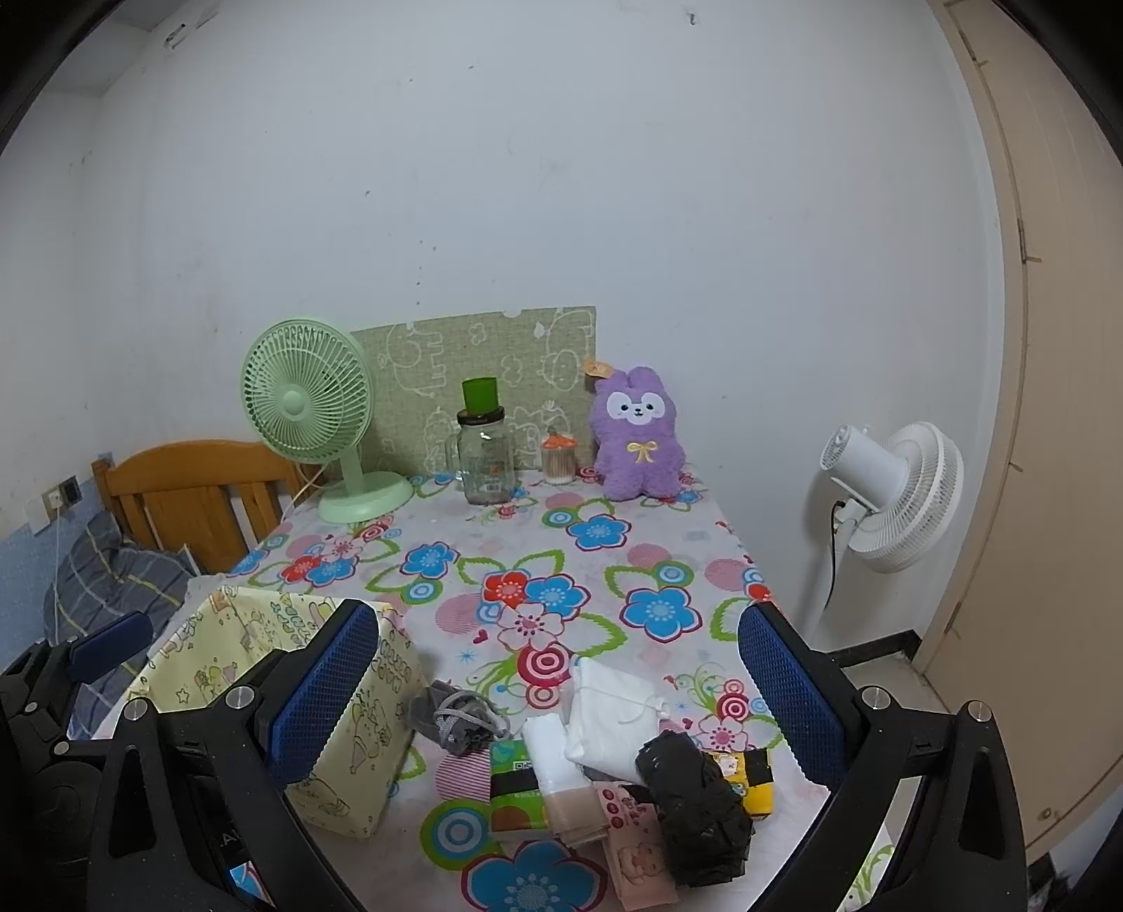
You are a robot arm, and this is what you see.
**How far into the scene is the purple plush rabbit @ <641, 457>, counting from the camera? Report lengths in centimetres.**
About 62.8 centimetres.

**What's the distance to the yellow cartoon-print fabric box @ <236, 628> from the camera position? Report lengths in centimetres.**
Approximately 30.3 centimetres.

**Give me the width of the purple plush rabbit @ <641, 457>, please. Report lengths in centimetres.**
That'd be about 12.1 centimetres.

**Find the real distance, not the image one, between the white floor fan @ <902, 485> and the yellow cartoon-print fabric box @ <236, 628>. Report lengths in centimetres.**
Around 94.0 centimetres.

